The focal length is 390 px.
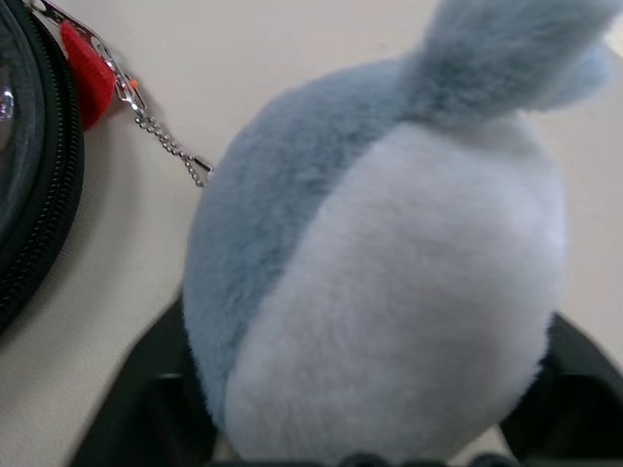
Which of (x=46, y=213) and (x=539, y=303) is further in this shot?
(x=46, y=213)

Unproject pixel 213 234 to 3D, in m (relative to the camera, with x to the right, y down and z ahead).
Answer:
(-0.015, 0.000, 0.064)

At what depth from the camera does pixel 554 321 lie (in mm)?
71

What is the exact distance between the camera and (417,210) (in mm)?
53

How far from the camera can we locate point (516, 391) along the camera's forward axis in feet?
0.205

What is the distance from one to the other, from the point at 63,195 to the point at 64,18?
7.3 cm

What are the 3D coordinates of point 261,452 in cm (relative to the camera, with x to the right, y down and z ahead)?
(-0.7, 3.4, 5.9)

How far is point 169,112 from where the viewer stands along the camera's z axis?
13.3cm

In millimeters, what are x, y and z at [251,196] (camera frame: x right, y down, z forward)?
(-8, -6, 61)

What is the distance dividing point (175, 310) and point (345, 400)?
1.49 inches

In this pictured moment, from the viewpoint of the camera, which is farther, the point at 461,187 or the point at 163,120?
the point at 163,120

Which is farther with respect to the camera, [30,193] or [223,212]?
[30,193]

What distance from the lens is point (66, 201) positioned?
0.102m

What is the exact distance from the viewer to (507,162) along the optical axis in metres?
0.060

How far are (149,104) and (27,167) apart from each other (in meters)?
0.048

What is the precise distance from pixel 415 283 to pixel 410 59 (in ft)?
0.108

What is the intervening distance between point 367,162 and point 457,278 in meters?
0.020

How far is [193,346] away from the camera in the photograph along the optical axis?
0.064 metres

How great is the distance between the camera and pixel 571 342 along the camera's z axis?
67 millimetres

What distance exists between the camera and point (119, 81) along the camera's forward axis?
0.430 feet

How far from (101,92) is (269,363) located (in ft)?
0.350
